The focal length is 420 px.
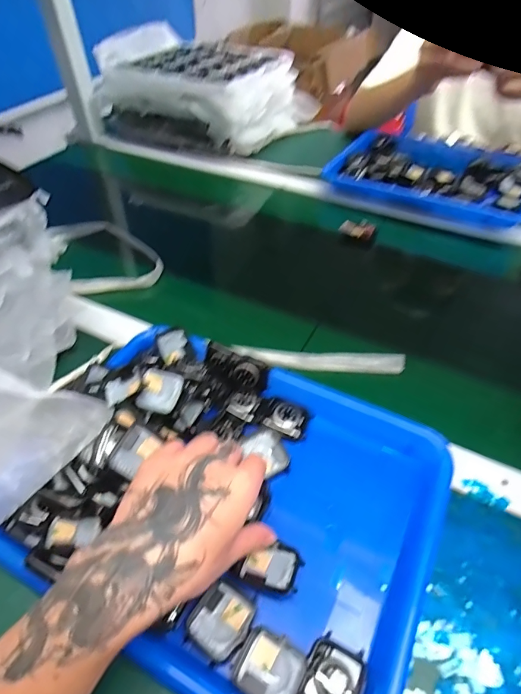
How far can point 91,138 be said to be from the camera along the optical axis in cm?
84.7

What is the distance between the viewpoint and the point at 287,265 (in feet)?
7.46

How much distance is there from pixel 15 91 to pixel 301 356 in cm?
132.2

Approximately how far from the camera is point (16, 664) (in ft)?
0.70

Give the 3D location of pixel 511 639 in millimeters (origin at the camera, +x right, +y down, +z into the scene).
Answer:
(173, 201, 290)

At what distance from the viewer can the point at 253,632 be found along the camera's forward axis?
11.32 inches

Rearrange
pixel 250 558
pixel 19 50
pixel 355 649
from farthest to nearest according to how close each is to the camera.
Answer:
pixel 19 50 → pixel 250 558 → pixel 355 649

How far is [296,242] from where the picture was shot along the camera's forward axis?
89.62 inches

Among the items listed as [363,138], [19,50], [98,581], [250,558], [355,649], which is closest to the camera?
[98,581]

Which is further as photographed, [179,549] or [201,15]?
[201,15]

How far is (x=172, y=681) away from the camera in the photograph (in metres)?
0.27

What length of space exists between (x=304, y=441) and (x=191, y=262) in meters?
1.80

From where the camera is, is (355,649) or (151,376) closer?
(355,649)

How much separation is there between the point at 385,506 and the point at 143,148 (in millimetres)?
814

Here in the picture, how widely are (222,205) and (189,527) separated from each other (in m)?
0.72

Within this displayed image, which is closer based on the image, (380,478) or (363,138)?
(380,478)

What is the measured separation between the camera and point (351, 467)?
14.41 inches

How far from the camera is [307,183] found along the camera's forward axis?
2.352 feet

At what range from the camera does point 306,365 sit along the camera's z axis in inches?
18.50

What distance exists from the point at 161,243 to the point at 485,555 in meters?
1.69

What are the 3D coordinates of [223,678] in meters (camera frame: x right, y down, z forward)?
(-0.024, 0.216, 0.274)

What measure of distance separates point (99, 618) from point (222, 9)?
7.463ft

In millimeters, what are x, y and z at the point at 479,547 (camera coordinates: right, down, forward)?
(172, 157, 330)
